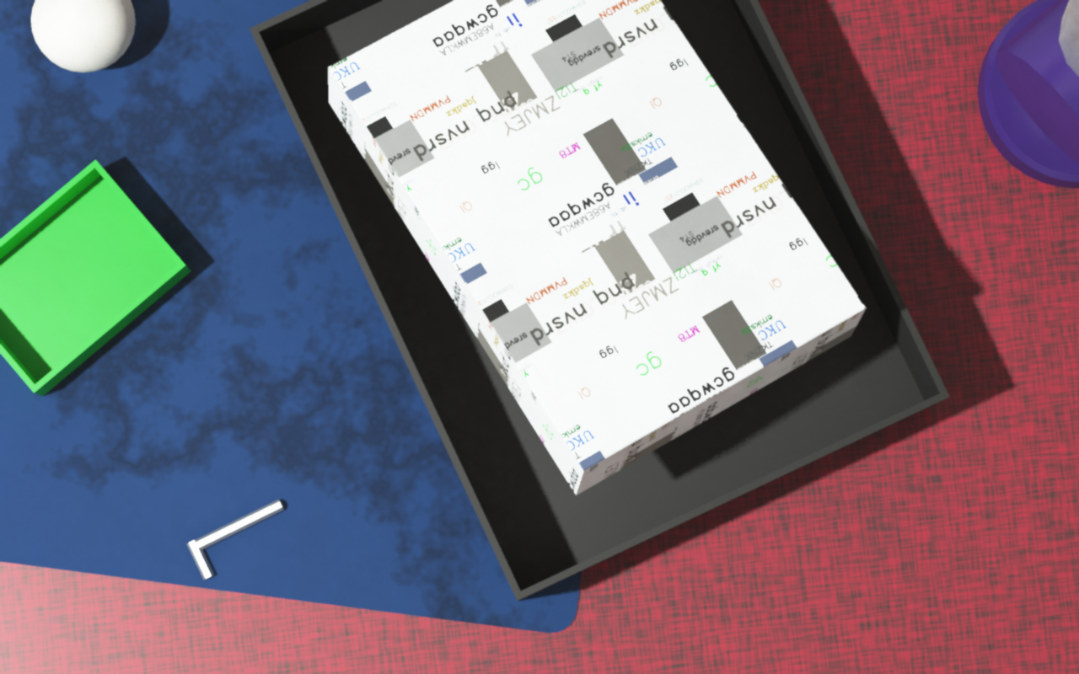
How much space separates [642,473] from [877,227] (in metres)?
0.224

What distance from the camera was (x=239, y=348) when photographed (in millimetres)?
1934

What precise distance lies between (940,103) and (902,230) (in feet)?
0.290

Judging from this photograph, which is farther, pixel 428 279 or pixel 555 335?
pixel 428 279

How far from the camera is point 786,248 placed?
181.3cm

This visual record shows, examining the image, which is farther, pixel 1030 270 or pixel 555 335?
pixel 1030 270

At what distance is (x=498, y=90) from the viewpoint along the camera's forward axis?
1833 mm

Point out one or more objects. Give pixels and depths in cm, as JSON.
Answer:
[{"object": "box", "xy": [593, 216], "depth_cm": 181.1}, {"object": "hex key", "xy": [228, 532], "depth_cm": 191.6}]

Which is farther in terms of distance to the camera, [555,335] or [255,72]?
[255,72]

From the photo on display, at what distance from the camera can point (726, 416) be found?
1.928m

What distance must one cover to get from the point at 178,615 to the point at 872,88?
1.872 ft

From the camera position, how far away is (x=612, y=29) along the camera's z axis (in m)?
1.851

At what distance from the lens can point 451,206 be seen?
180.7 cm

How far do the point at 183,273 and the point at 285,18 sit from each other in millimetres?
181

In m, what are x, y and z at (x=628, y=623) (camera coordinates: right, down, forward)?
(0.058, 0.186, 1.919)

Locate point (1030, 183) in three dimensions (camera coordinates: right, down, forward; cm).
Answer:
(32.3, -10.1, 194.7)

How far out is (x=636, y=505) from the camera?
192.2cm

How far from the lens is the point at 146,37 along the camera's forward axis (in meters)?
1.953
